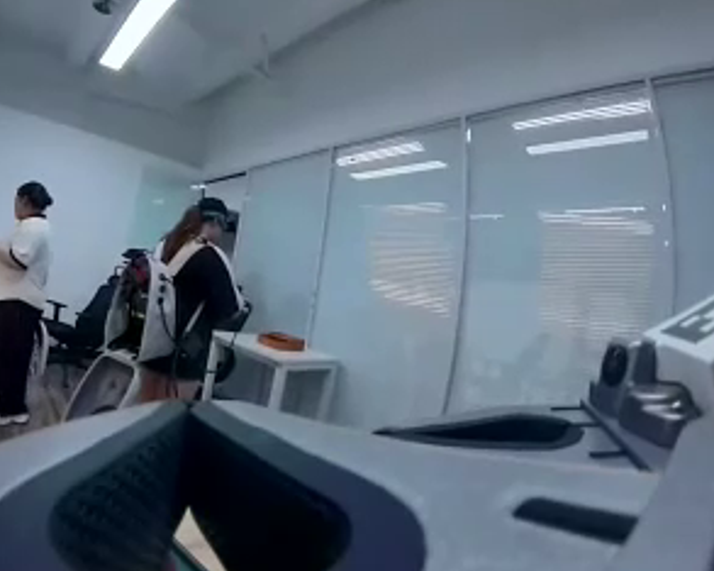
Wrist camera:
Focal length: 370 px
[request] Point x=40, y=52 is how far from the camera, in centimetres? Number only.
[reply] 231.2
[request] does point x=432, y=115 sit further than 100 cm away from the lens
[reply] Yes
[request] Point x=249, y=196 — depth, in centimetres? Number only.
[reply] 364.2
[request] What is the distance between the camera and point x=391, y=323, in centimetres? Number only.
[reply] 262.2
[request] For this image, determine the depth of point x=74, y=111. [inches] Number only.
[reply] 108.6
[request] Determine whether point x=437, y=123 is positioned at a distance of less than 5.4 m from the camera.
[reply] Yes
